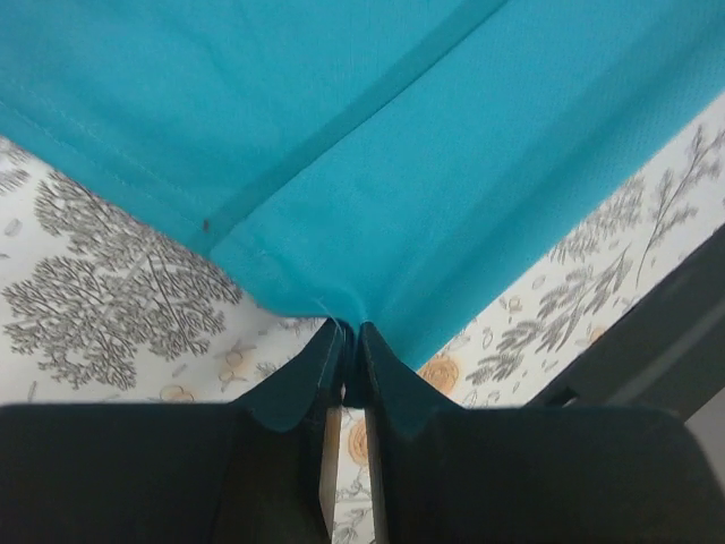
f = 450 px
The distance from the camera to point (653, 373) comes out to 28.2 centimeters.
The depth of point (472, 168) is 18.8 centimeters.
Point (350, 252) lies at roughly 18.5 centimeters from the camera.
The actual distance between point (653, 373) and point (472, 168) is close to 20.1 centimeters.
From the lens, point (537, 136) is about 19.2 centimeters away.
From where the picture was taken, point (184, 303) is about 17.9 centimeters away.
Point (189, 380) is at a depth of 19.1 centimeters.
